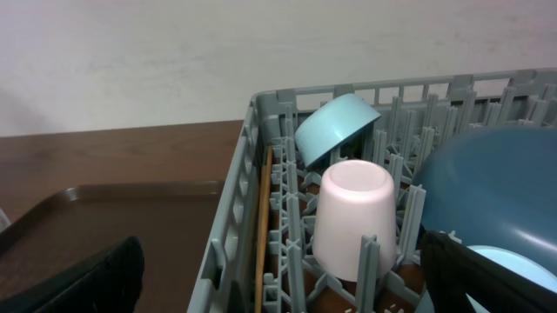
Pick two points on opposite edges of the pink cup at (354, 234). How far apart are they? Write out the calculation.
True span ≈ 10.2 cm
Opposite edges: (354, 160), (354, 281)
Span in the image = 281 − 160 = 121 px
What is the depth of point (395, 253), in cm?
24.9
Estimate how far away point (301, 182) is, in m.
0.40
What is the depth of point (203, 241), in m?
0.33
